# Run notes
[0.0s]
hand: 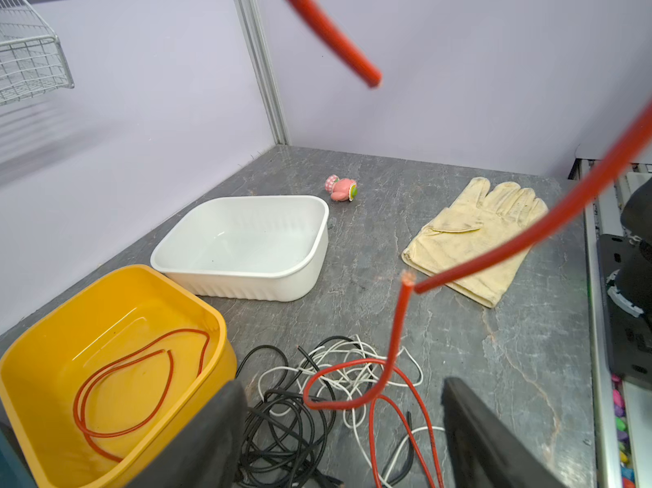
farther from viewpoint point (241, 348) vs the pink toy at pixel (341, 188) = the pink toy at pixel (341, 188)
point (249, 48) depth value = 70.4 cm
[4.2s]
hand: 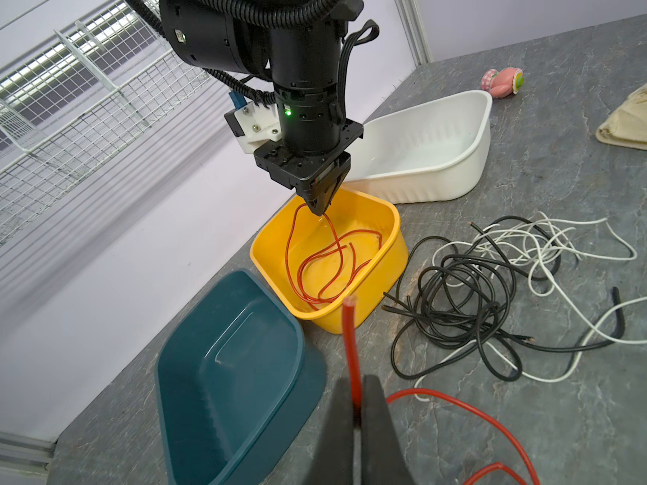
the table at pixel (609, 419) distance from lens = 16.1 cm
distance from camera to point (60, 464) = 50.1 cm
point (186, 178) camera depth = 58.0 cm
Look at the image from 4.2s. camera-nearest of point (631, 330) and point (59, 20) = point (631, 330)
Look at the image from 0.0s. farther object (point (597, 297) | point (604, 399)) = point (597, 297)
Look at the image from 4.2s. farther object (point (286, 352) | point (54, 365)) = point (54, 365)
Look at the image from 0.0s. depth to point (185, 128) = 63.1 cm
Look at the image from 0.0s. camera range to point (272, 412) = 28.2 cm
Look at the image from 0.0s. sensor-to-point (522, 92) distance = 47.1 cm
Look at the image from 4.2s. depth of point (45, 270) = 51.9 cm
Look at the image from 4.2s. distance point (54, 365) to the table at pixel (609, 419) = 79.1 cm
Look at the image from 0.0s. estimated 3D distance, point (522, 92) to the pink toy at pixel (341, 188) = 36.0 cm
